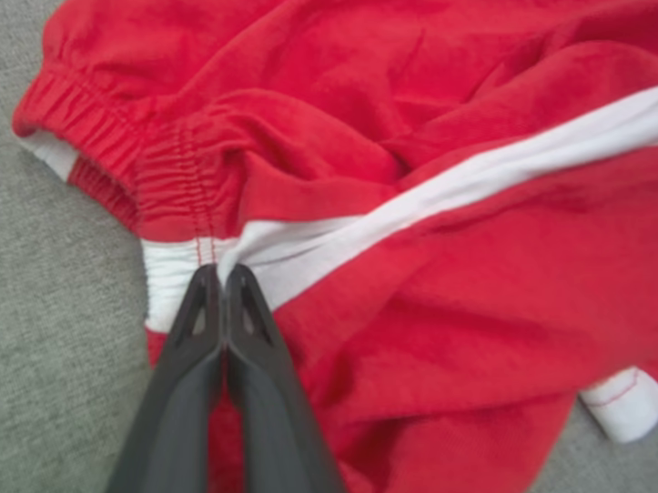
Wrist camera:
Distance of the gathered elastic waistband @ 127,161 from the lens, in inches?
4.0

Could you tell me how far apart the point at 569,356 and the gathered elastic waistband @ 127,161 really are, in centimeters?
11.5

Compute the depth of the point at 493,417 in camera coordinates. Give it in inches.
4.3

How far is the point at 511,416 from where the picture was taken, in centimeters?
11.1

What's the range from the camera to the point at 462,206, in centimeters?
11.5

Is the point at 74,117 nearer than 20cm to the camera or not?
yes

